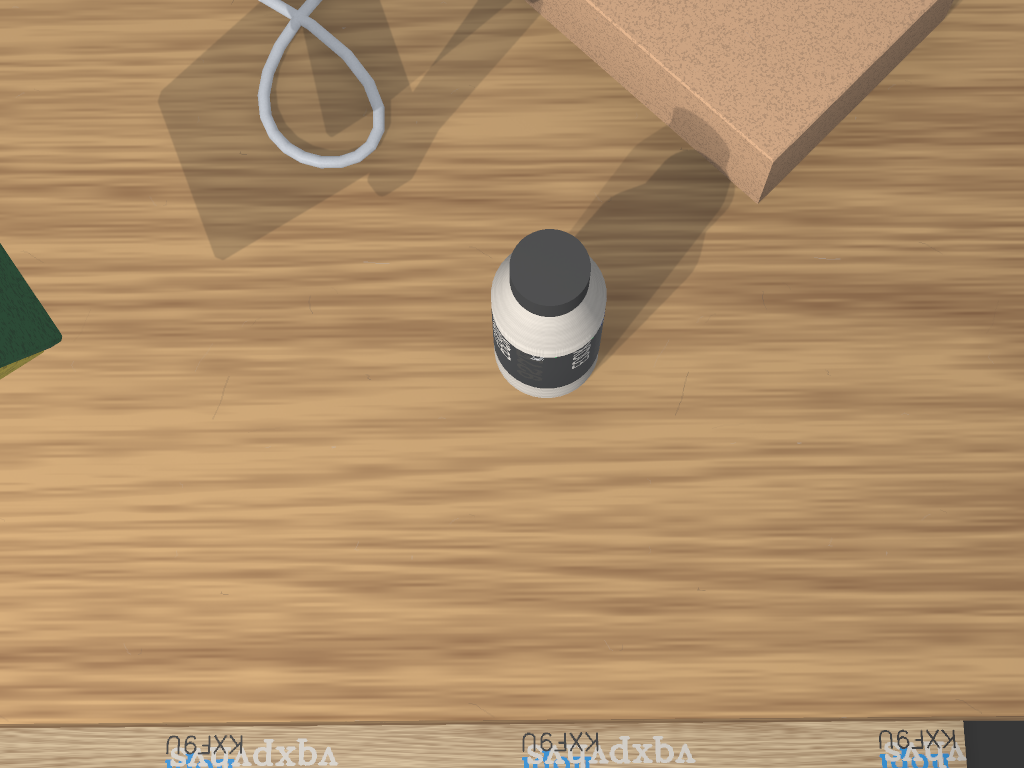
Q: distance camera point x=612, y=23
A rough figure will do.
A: Looks like 67 cm.
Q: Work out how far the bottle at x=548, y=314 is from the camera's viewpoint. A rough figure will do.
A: Depth: 59 cm.
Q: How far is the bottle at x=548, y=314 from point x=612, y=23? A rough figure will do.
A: It comes to 15 cm.
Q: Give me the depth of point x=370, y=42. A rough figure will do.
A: Around 72 cm.
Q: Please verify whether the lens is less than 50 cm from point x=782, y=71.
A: no
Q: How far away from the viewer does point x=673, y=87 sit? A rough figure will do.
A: It's about 67 cm away.
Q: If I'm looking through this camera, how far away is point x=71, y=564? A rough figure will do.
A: Its depth is about 65 cm.
